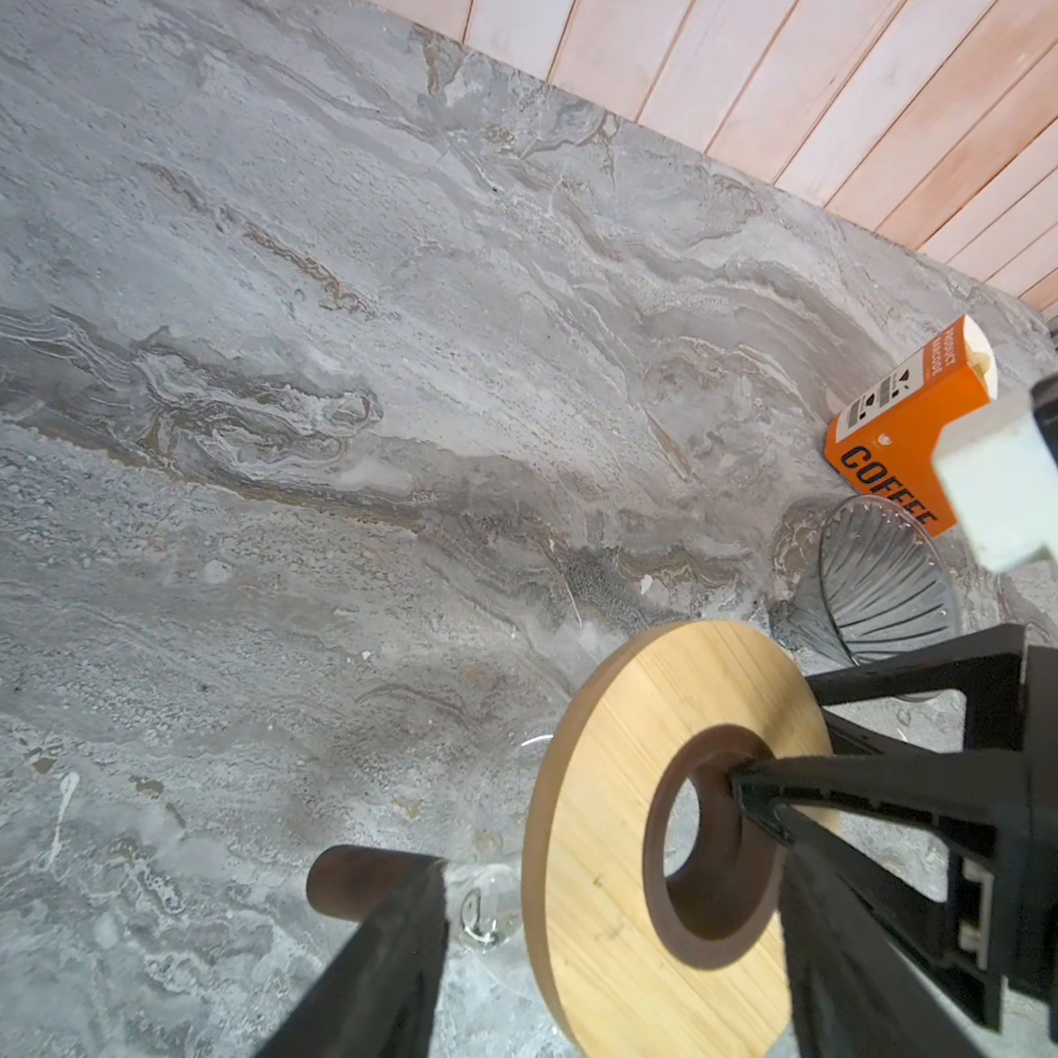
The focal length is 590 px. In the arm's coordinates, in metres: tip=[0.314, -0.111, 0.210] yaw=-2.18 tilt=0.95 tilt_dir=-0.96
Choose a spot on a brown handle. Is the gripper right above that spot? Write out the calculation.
Brown handle: pixel (352, 884)
Spot straight below the gripper: (408, 845)
Error right in the image ≈ -0.026 m
Error up in the image ≈ -0.008 m
Image right, in the arm's axes = (cos(yaw), sin(yaw)) = (cos(-2.18), sin(-2.18)) = (-0.572, -0.820)
Image up, in the arm's axes = (-sin(yaw), cos(yaw)) = (0.820, -0.572)
Move = error right × image right + error up × image up = -0.026 × (-0.572, -0.820) + (-0.008) × (0.820, -0.572) = (0.008, 0.026) m
Target = tip + move = (0.314, -0.111) + (0.008, 0.026) = (0.322, -0.085) m
Length of the move = √(0.008² + 0.026²) = 0.027 m
Lined up (within 0.02 m)? 0.027 ≥ 0.02, so no
